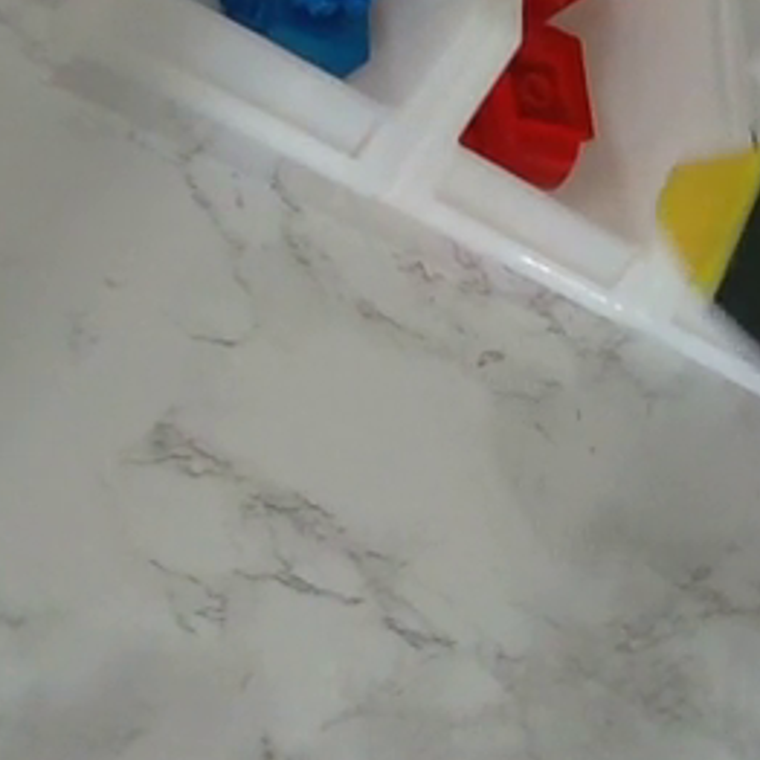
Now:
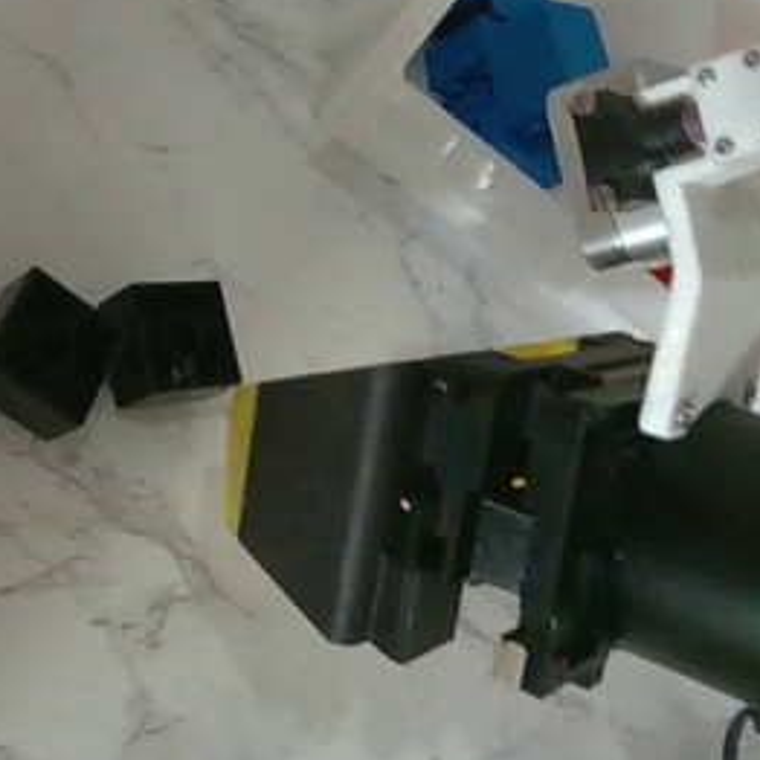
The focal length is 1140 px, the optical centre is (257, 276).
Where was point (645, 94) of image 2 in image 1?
moved
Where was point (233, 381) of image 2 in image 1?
out of view
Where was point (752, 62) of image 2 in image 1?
moved
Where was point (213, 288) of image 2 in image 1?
out of view
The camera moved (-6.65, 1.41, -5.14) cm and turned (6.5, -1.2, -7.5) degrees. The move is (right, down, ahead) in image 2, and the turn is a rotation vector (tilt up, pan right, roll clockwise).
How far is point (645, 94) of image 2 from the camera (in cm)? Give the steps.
In image 1: it moved, so can't triangulate
Depth by eye ≈ 22.5 cm
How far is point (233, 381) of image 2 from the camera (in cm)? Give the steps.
In image 1: out of view, so can't triangulate
Depth by eye ≈ 32.1 cm
